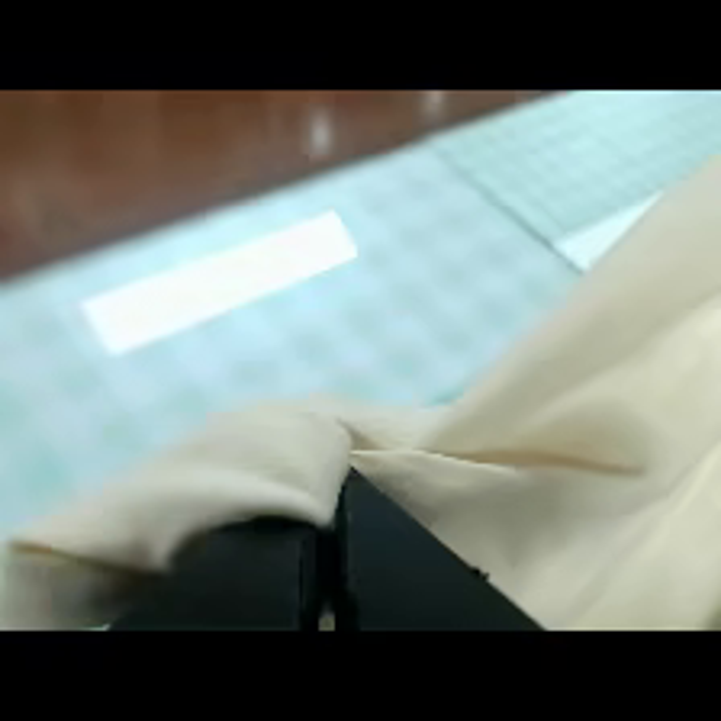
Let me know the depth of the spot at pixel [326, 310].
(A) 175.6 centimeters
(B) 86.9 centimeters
B
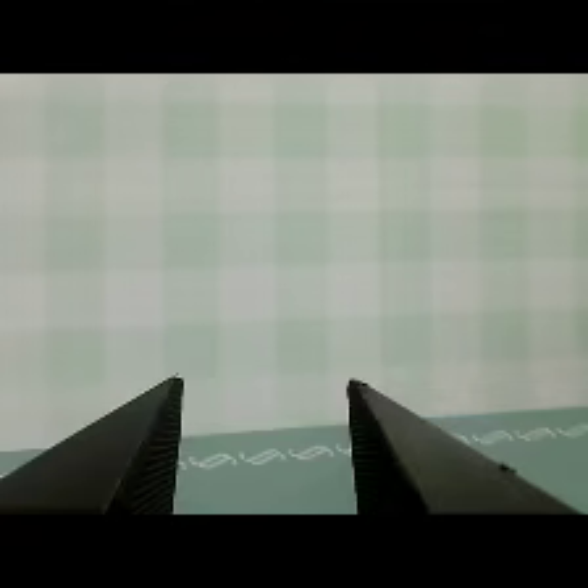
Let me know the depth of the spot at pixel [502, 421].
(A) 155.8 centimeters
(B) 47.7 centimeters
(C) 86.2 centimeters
B
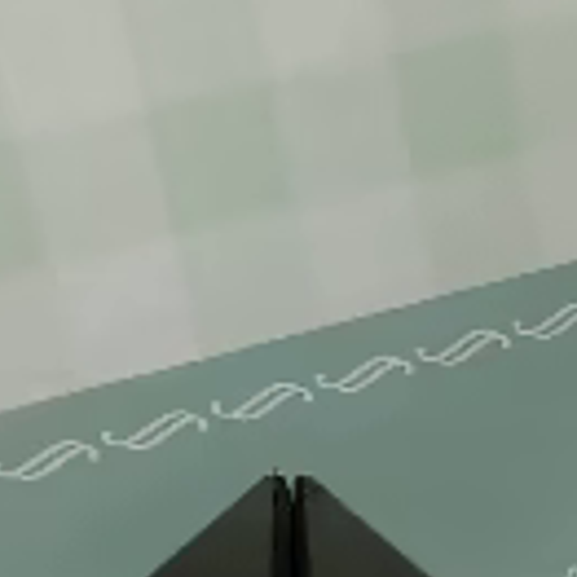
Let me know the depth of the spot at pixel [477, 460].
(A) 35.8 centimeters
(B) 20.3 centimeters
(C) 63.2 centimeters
A
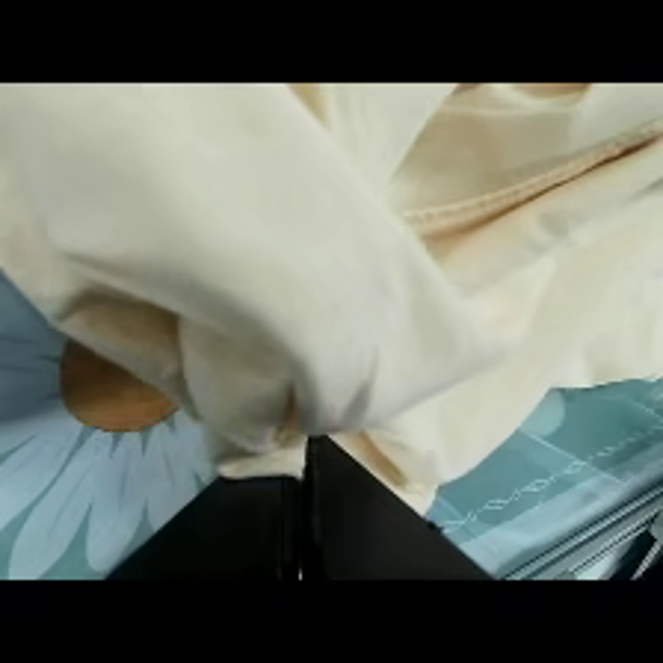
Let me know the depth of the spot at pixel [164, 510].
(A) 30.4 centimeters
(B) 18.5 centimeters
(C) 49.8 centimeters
B
